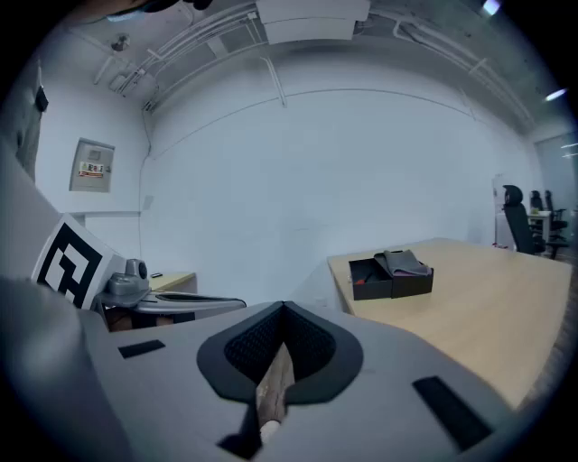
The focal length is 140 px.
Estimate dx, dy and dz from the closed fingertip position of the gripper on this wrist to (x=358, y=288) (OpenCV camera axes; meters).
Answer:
(0.230, 0.123, 0.280)

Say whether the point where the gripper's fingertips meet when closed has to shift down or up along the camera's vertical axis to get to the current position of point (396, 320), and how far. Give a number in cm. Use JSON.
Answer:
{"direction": "down", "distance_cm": 16.5}

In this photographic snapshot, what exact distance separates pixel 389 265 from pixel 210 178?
55.29 inches

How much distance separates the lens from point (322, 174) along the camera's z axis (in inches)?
36.45

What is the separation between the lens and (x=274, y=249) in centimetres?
102.5

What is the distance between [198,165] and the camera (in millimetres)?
1117

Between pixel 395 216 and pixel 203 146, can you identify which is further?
pixel 203 146

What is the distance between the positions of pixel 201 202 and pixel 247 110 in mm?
985

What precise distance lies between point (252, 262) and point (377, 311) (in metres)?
0.93

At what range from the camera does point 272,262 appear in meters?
1.03

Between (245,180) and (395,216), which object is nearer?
(395,216)

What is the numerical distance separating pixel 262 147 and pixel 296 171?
37.2 centimetres

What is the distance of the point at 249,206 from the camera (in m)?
1.04

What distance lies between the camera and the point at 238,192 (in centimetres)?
105.6

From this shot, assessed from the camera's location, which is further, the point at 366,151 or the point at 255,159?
the point at 255,159

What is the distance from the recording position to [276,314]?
3.61 inches

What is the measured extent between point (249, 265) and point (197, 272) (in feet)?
2.07

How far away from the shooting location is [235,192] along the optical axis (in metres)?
1.06

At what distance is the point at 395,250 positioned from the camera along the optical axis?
0.76 metres

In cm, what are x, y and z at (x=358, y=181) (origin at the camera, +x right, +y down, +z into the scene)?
(50.2, -36.3, 87.6)

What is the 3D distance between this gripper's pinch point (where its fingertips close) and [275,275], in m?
0.98

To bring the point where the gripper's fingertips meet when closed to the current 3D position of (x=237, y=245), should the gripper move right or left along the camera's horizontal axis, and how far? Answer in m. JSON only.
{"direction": "left", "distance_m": 0.410}

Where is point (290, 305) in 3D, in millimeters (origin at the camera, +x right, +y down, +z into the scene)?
(1, 55, 96)

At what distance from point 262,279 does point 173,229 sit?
3.762ft

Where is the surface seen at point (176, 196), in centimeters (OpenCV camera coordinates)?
(-120.0, -39.1, 119.6)
